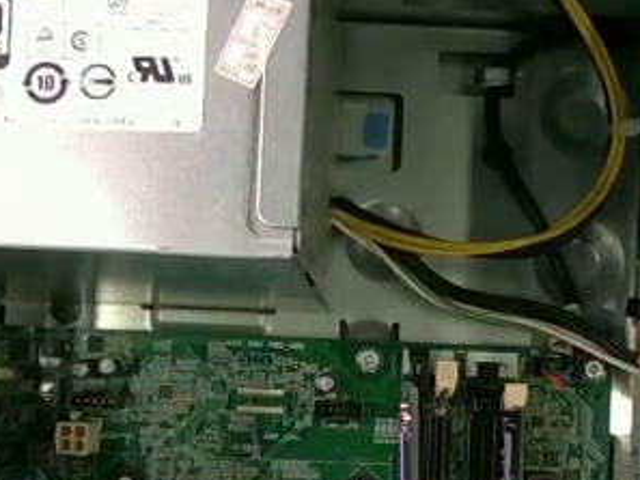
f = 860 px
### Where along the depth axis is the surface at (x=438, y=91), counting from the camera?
11.6in from the camera.

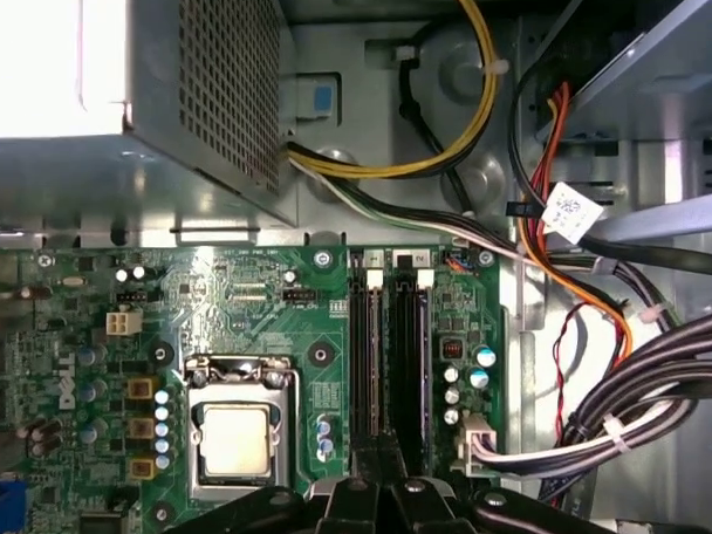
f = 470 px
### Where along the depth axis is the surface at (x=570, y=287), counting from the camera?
7.3in from the camera.

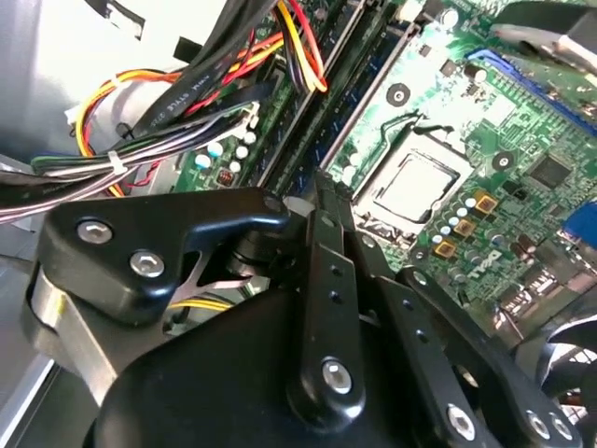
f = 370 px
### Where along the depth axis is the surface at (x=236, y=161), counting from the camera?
7.4in from the camera.

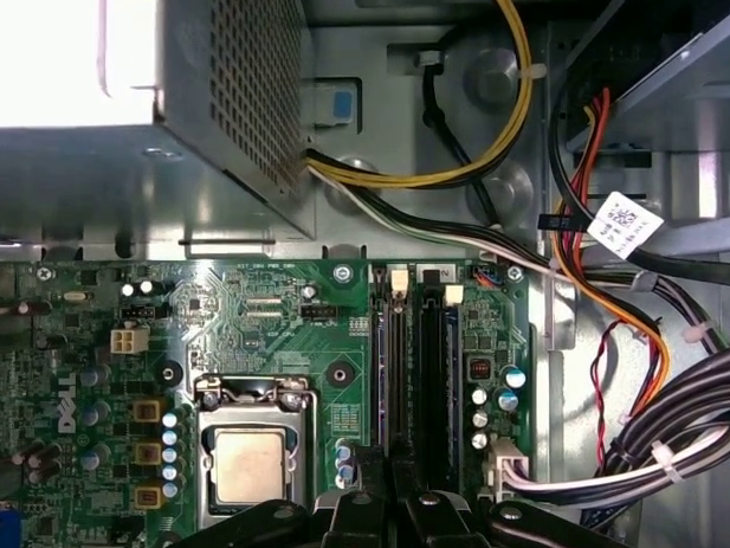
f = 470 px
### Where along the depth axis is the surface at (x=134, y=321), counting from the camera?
7.9in from the camera.

